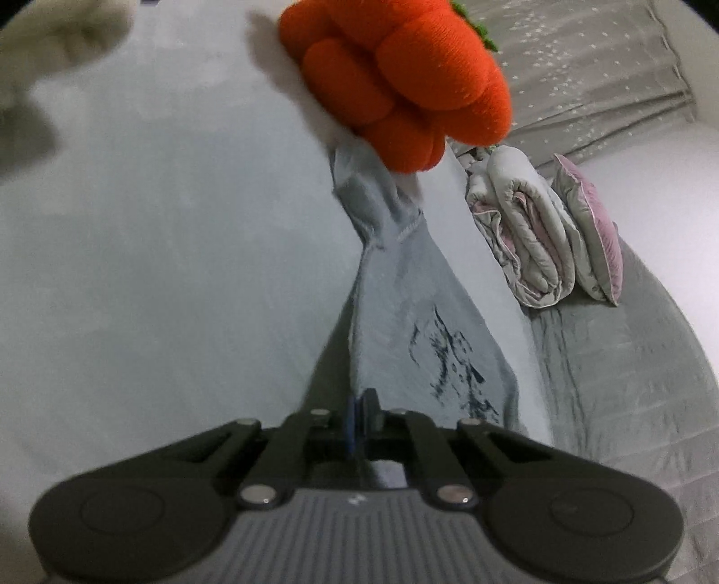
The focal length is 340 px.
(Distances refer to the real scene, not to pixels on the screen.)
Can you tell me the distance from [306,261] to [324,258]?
23 millimetres

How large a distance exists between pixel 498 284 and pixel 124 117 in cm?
89.4

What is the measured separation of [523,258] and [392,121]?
81.0 centimetres

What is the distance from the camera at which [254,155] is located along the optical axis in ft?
0.710

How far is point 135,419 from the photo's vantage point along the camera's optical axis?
0.349 feet

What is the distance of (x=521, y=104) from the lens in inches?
66.65

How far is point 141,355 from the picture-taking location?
0.117m

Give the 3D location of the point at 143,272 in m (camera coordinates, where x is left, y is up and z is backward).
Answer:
(0.094, 0.022, -0.127)

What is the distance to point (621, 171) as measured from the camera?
1.546 metres

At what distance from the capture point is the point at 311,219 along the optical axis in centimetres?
25.0

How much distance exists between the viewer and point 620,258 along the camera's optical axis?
918 mm

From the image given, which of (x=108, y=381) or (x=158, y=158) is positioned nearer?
(x=108, y=381)

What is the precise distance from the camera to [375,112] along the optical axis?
357mm

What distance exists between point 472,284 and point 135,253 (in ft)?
1.843

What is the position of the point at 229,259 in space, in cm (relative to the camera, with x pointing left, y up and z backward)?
(6.9, 3.3, -17.2)

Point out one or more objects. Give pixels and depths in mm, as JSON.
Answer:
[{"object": "orange pumpkin cushion", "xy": [399, 76], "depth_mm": 288}, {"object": "pink pillow", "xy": [593, 238], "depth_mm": 886}, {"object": "grey bedcover", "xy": [629, 382], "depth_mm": 787}, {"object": "grey sweater", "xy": [404, 296], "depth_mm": 316}, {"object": "rolled pale quilt", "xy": [525, 233], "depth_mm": 942}]

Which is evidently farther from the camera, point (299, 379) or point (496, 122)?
point (496, 122)

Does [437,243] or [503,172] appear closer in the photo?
[437,243]
